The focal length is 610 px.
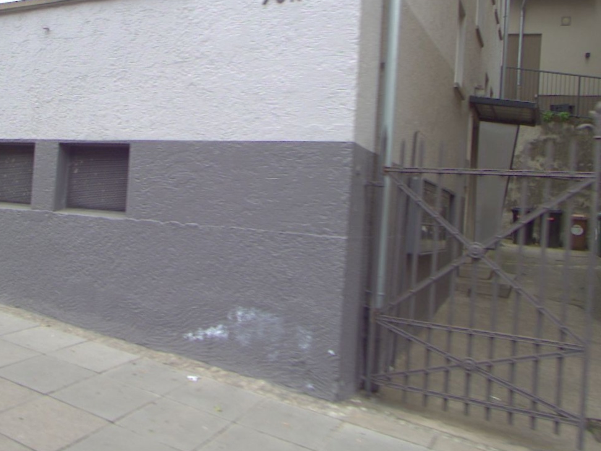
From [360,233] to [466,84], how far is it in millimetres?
5986

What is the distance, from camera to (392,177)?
445 centimetres

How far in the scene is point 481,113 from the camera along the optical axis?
11399 millimetres

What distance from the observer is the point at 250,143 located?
4.40 meters

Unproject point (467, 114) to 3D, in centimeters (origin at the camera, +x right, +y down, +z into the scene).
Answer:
(254, -167, 999)

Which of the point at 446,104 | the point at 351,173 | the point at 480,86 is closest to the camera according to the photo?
the point at 351,173

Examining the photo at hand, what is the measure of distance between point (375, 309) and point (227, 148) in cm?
154

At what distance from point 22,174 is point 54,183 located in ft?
1.83

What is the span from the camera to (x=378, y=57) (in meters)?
4.57

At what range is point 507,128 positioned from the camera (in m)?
11.7

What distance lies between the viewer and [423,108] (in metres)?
6.39

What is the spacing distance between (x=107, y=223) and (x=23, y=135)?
4.06 ft

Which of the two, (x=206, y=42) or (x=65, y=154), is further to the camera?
(x=65, y=154)

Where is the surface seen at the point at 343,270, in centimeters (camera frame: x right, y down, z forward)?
(27, 28, 415)

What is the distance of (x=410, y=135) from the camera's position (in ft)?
19.3

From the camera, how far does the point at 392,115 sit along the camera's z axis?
4626 millimetres

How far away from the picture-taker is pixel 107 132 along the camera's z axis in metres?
4.85

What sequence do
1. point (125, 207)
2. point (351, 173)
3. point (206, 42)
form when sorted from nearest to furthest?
point (351, 173) → point (206, 42) → point (125, 207)

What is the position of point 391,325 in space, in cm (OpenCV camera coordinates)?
(61, 66, 445)

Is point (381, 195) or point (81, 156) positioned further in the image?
point (81, 156)

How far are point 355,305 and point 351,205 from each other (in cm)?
70

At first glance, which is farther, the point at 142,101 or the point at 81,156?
the point at 81,156

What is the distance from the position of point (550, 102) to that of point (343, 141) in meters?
18.2
